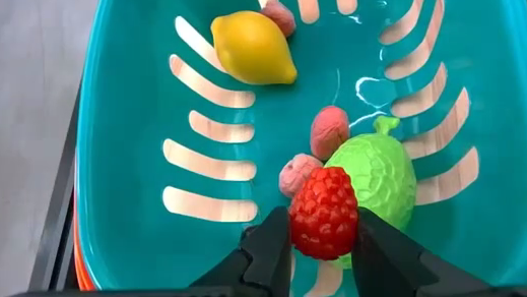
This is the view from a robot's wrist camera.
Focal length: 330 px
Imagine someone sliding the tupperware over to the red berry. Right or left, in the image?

Right

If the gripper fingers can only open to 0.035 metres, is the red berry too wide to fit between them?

No

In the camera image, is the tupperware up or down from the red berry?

Up

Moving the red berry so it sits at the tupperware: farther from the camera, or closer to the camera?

Farther

